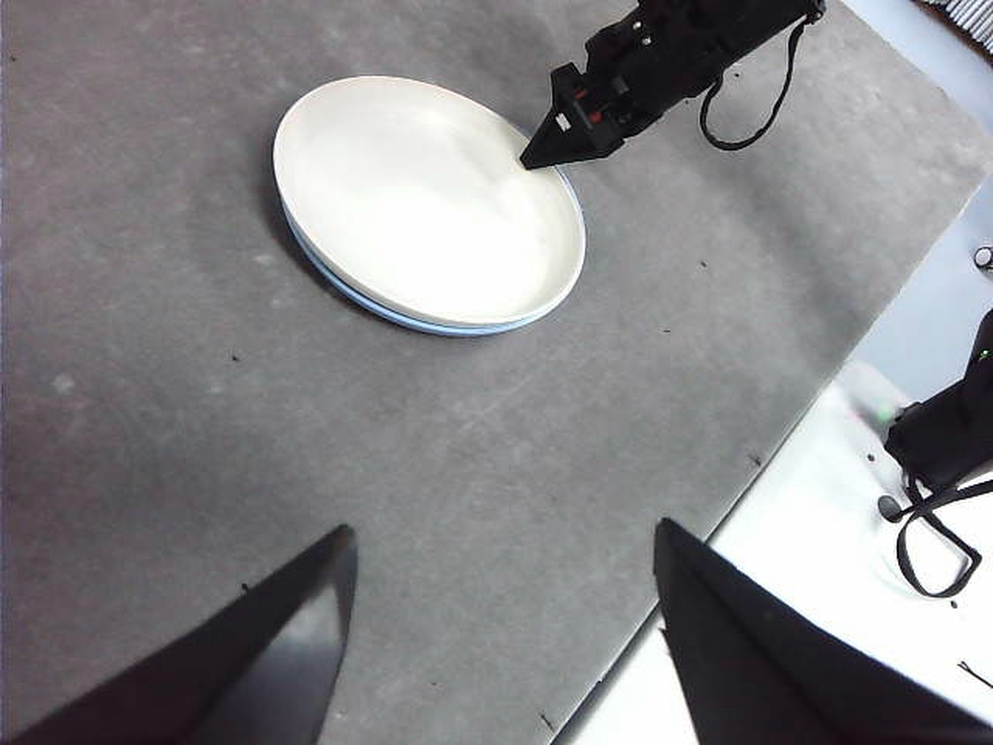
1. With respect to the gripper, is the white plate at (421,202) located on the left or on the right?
left
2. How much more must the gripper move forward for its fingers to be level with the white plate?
379 mm
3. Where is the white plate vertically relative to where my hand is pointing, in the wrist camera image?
13 mm up
